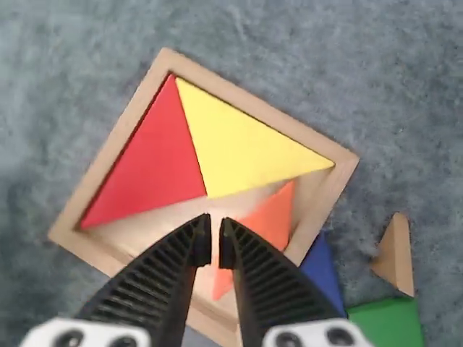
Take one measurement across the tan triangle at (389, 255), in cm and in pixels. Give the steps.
Real size ≈ 1.7 cm
Edges: (376, 257), (411, 254)
Size in pixels = √((411 - 376)² + (257 - 254)²) = 35 px
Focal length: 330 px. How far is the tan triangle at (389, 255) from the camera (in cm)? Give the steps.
Depth = focal length × real size / size in pixels = 330 × 1.7 / 35 = 16.0 cm
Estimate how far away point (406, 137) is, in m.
0.179
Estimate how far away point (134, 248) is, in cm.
17.8
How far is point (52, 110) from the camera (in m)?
0.185
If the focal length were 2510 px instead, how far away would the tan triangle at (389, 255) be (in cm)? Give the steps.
Depth = focal length × real size / size in pixels = 2510 × 1.7 / 35 = 121.9 cm
